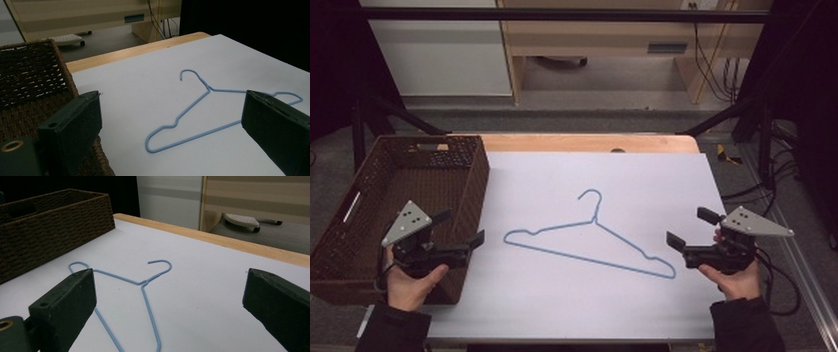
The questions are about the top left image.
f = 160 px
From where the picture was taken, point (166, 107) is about 33.6 centimetres away.
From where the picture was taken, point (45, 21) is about 113.2 centimetres away.
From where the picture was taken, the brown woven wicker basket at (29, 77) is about 29.9 centimetres away.
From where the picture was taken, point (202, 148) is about 26.9 centimetres away.
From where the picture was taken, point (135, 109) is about 32.7 centimetres away.
